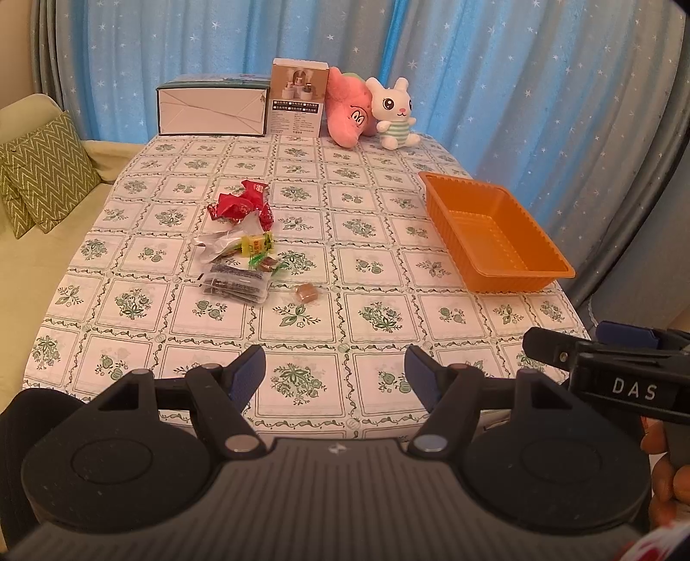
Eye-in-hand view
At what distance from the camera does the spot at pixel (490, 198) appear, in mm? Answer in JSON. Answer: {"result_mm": 601}
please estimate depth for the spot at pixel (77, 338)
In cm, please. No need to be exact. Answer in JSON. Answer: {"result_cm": 28}
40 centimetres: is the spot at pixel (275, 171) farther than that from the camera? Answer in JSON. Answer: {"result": true}
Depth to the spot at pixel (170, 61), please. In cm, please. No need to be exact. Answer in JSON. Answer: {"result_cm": 86}
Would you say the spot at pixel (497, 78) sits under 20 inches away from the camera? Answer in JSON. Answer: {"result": false}
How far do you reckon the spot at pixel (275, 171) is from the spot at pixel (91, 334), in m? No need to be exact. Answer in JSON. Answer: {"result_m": 0.44}
